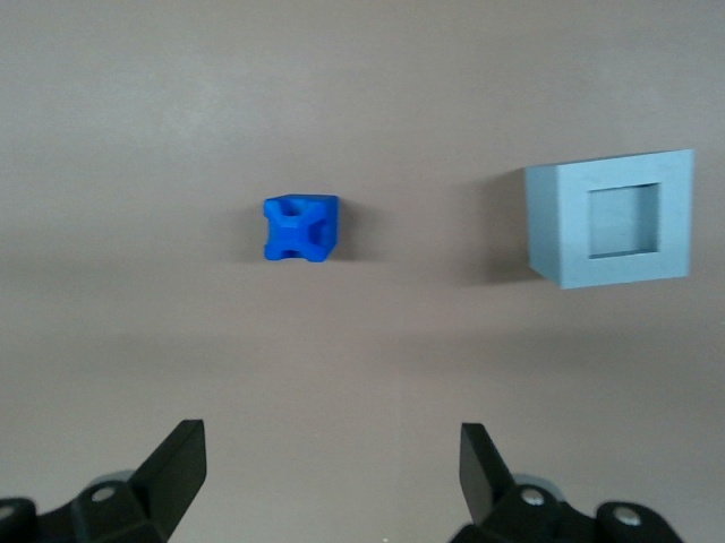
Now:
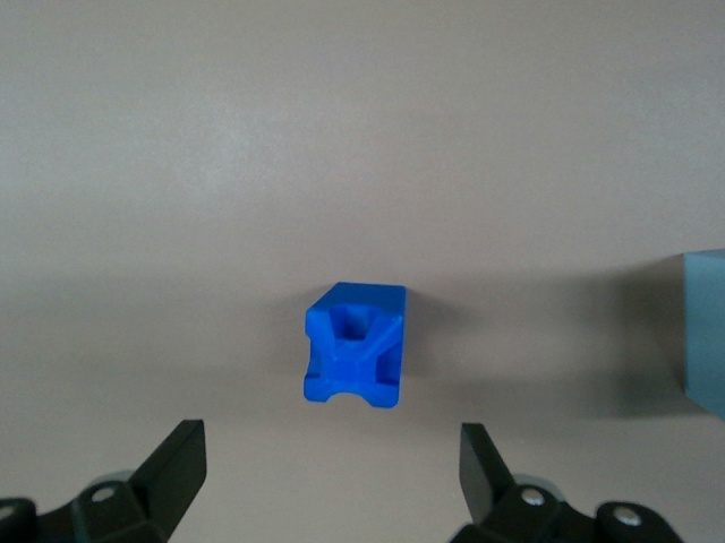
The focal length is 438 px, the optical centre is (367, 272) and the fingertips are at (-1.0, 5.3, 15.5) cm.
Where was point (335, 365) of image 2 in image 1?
[282, 231]
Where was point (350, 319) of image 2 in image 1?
[293, 206]
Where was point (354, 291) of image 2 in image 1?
[298, 196]
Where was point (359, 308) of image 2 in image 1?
[299, 200]
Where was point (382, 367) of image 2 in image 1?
[314, 234]
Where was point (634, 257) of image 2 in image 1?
[491, 170]
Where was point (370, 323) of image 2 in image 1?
[305, 207]
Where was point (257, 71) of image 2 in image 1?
[224, 39]
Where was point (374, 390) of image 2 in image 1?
[308, 249]
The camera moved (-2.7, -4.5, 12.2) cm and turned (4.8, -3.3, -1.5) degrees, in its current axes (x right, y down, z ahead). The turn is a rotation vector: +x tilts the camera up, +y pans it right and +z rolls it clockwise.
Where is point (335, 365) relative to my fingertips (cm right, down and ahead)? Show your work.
In image 1: (282, 231)
Lens distortion: small
With the camera's turn undone = (282, 231) rotated by (-4.8, 3.3, 1.5) degrees = (309, 266)
Disparity in y = 266 - 365 = -99 px
Pixels from centre = 266 - 272 = -6 px
Depth = (focal length * move down - pixels from centre * move ahead) / disparity = (438 * (-4.5) - (-6) * 12.2) / (-99) = (-1971 - (-73.2)) / (-99) = -1897.8 / (-99) = 19.2 cm
Right of the camera = (x - centre x) * depth / focal length = (335 - 367) * 19.2 / 438 = -1.4 cm
Down from the camera = (y - centre y) * depth / focal length = (365 - 272) * 19.2 / 438 = 4.1 cm
Offset = (right, down, depth) - fingertips = (-1.4, 4.1, 19.2) - (-1.0, 5.3, 15.5) = (-0.4, -1.2, 3.7) cm
Is that point where the fingertips would close? no
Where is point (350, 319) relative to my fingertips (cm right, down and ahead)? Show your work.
In image 1: (293, 206)
Lens distortion: small
With the camera's turn undone = (293, 206) rotated by (-4.8, 3.3, 1.5) degrees = (321, 242)
Disparity in y = 242 - 319 = -77 px
Pixels from centre = 242 - 272 = -30 px
Depth = (focal length * move down - pixels from centre * move ahead) / disparity = (438 * (-4.5) - (-30) * 12.2) / (-77) = (-1971 - (-366)) / (-77) = -1605 / (-77) = 20.8 cm
Right of the camera = (x - centre x) * depth / focal length = (350 - 367) * 20.8 / 438 = -0.8 cm
Down from the camera = (y - centre y) * depth / focal length = (319 - 272) * 20.8 / 438 = 2.2 cm
Offset = (right, down, depth) - fingertips = (-0.8, 2.2, 20.8) - (-1.0, 5.3, 15.5) = (0.2, -3.1, 5.3) cm
Is that point where the fingertips would close? no
